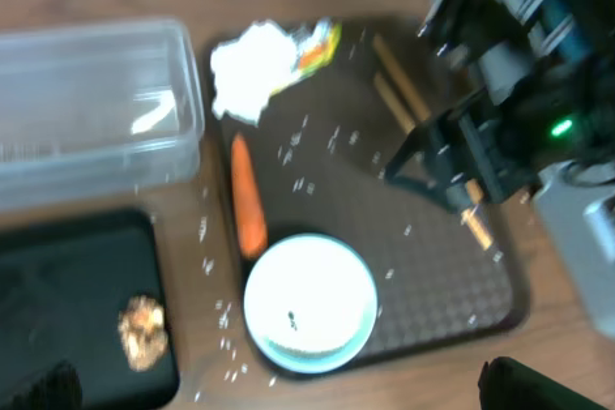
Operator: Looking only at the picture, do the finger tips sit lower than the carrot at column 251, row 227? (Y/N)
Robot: Y.
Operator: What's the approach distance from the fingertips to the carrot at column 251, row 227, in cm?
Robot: 30.5 centimeters.
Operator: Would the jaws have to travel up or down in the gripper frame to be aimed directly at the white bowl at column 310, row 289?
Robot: Down.
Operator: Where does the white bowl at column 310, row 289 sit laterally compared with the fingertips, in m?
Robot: 0.027 meters right.
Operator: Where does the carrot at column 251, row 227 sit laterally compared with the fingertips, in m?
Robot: 0.031 meters left.
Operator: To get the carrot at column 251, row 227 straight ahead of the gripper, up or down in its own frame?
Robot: Down.
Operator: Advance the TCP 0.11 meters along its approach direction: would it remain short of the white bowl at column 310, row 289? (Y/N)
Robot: Y.
